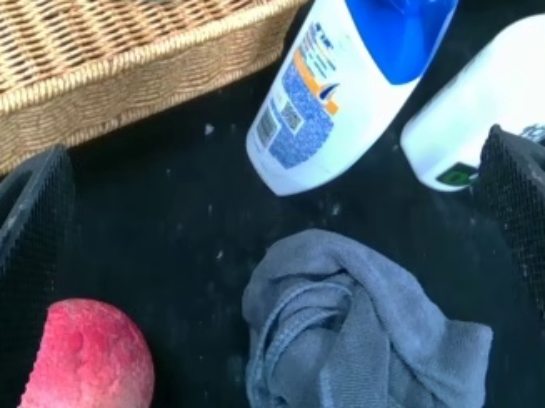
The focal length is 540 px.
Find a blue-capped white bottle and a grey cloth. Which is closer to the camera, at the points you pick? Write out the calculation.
Blue-capped white bottle: pixel (379, 19), depth ~ 19.4 cm
Grey cloth: pixel (367, 368), depth ~ 22.4 cm
Compare the depths: 19.4 < 22.4
Closer: blue-capped white bottle
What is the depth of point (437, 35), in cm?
19.7
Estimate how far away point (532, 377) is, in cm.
31.0
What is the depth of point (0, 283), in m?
0.083
